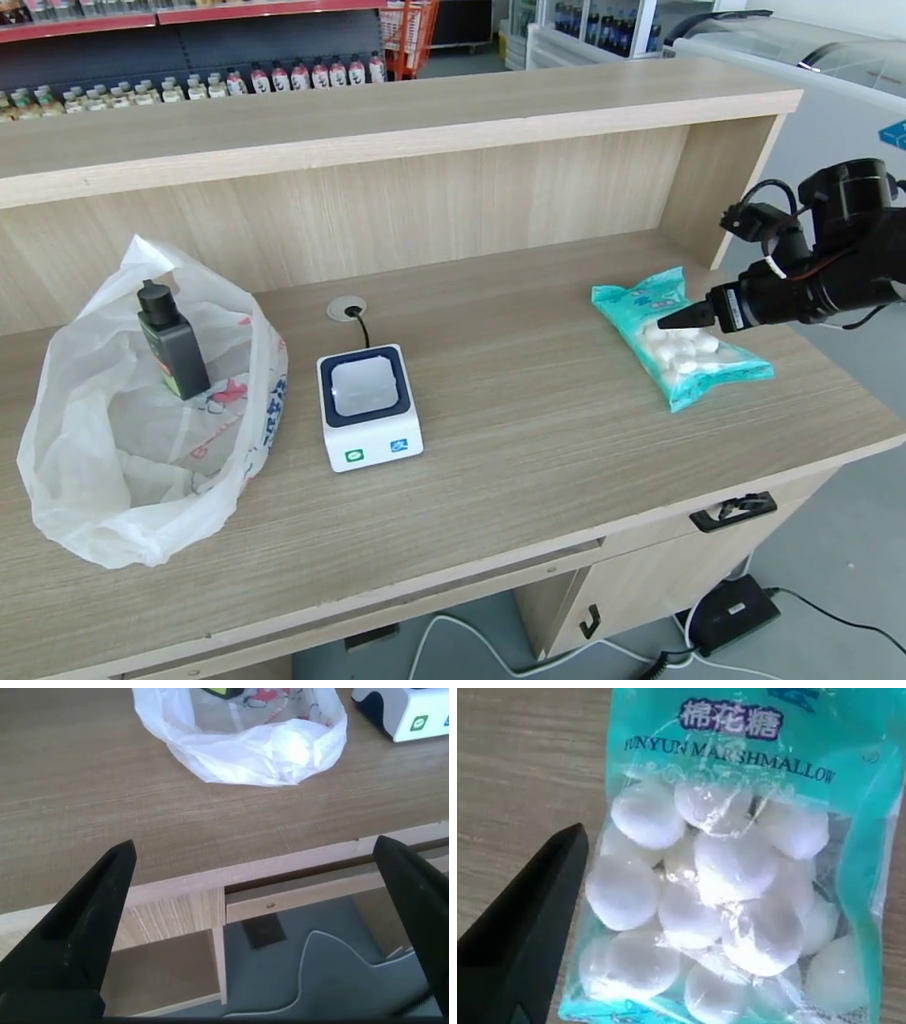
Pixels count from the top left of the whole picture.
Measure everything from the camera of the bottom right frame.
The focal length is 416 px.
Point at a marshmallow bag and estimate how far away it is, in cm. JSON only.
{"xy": [736, 882], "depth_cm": 13.7}
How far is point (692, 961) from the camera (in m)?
0.15
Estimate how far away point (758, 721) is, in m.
0.12
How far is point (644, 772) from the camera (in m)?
0.14
